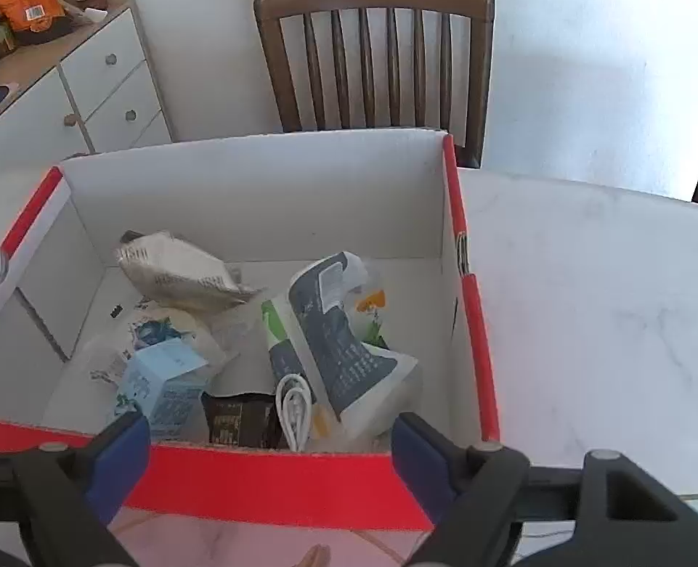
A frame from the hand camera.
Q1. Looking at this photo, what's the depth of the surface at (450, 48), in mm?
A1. ~963 mm

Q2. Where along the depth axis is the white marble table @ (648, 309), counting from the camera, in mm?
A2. ~356 mm

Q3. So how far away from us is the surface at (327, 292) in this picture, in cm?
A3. ~29.3 cm

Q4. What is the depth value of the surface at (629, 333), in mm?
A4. ~343 mm

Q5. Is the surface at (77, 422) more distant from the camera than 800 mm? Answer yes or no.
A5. No

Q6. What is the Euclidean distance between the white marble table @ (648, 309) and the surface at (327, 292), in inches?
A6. ~9.6 in

